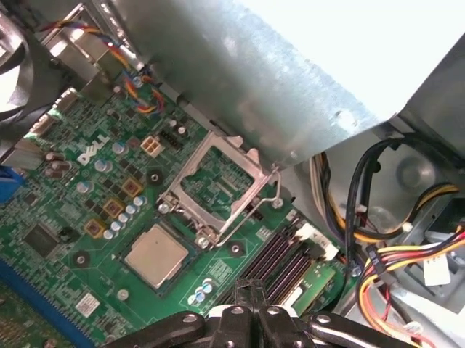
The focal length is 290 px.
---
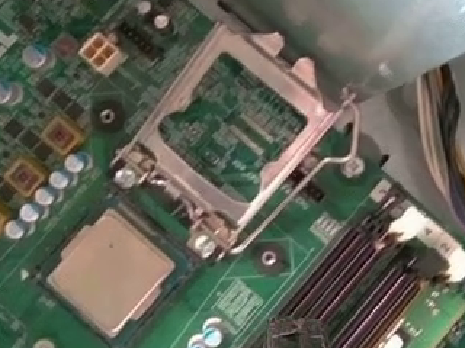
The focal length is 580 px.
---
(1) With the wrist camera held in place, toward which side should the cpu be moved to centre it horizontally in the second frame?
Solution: right
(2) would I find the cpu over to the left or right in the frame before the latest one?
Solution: left
